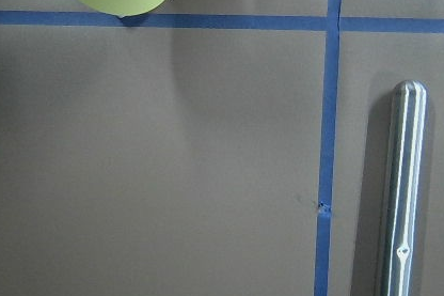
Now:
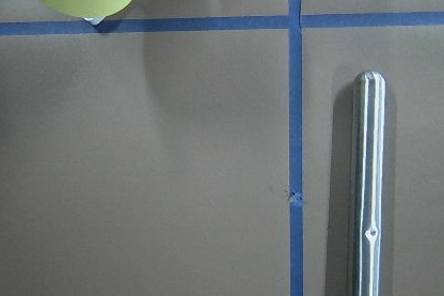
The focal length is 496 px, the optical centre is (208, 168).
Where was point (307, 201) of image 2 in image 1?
[336, 213]
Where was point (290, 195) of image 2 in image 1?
[319, 206]
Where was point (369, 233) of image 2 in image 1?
[401, 251]
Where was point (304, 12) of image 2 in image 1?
[344, 14]
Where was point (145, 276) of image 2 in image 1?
[163, 283]
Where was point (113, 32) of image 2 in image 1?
[140, 26]
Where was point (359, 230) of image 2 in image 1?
[390, 247]
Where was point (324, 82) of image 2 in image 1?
[361, 90]
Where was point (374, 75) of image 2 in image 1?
[415, 85]
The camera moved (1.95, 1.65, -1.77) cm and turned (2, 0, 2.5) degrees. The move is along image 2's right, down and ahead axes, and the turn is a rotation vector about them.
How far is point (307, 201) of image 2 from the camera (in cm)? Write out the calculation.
Same point in image 1: (336, 213)
Lens distortion: small
Without the rotation = (336, 213) rotated by (-2, 0, -2.5) degrees = (339, 225)
Disparity in x = 339 − 307 = 32 px
Pixels from centre = 339 − 208 = 131 px
Depth = (focal length × move right − pixels from centre × move ahead) ÷ disparity = (496 × 1.95 − 131 × (-1.77)) ÷ 32 = (967.2 − (-231.87)) ÷ 32 = 1199.07 ÷ 32 = 37.5 cm
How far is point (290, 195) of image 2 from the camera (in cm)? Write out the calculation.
Same point in image 1: (319, 206)
Lens distortion: small
Without the rotation = (319, 206) rotated by (-2, 0, -2.5) degrees = (321, 219)
Disparity in x = 321 − 290 = 31 px
Pixels from centre = 321 − 208 = 113 px
Depth = (focal length × move right − pixels from centre × move ahead) ÷ disparity = (496 × 1.95 − 113 × (-1.77)) ÷ 31 = (967.2 − (-200.01)) ÷ 31 = 1167.21 ÷ 31 = 37.7 cm
